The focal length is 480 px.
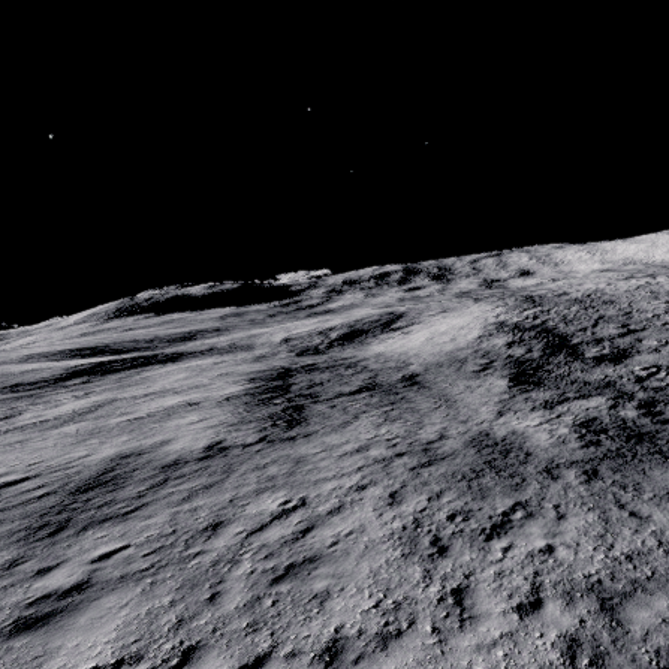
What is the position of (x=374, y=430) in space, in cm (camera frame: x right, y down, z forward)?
(153, 351, 1729)

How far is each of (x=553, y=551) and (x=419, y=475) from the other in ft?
14.8

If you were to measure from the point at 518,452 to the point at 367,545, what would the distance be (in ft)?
20.8

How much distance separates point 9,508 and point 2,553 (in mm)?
3168

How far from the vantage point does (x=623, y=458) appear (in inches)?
487

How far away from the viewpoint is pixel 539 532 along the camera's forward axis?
9.12 meters

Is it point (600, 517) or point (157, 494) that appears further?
point (157, 494)

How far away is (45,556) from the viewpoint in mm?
10712

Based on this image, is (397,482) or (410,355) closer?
(397,482)

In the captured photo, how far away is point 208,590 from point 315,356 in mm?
30451

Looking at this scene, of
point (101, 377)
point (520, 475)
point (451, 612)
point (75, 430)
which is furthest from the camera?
point (101, 377)

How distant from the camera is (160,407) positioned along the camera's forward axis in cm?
2428

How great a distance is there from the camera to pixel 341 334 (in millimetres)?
48948

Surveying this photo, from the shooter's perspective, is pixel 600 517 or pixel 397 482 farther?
pixel 397 482

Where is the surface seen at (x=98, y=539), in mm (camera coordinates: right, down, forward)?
(-5282, 4651, 11180)

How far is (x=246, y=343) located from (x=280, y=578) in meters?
43.4

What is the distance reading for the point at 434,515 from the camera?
33.7 feet

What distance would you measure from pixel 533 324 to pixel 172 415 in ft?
90.0

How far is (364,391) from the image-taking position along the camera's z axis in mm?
23985

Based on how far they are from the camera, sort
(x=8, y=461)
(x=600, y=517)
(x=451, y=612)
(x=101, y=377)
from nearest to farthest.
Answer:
(x=451, y=612) < (x=600, y=517) < (x=8, y=461) < (x=101, y=377)

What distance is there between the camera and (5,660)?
7483 millimetres

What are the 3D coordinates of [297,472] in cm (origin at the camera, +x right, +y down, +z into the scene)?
(-102, 401, 1393)

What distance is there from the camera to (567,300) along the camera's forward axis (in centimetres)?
4645
